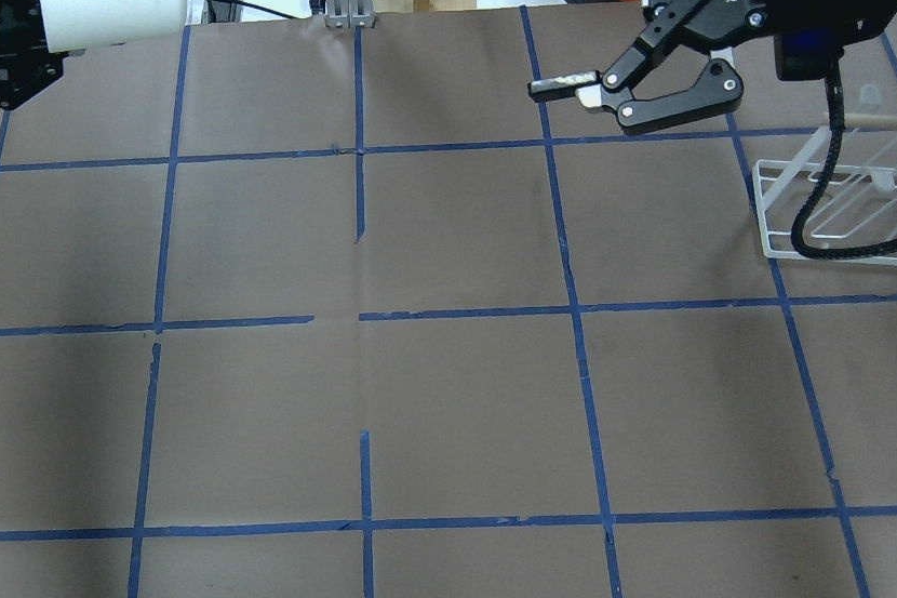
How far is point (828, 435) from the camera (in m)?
0.798
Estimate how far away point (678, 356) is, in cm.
83.9
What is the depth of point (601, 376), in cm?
83.5
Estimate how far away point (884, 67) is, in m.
0.986
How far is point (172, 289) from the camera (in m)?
0.910
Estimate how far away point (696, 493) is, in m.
0.776
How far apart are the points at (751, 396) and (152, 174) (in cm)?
76.3
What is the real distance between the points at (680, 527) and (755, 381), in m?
0.191
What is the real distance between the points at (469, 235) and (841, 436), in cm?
45.4
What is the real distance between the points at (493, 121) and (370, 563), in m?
0.579
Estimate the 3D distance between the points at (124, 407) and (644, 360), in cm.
58.5
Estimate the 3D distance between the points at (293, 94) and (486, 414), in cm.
51.3
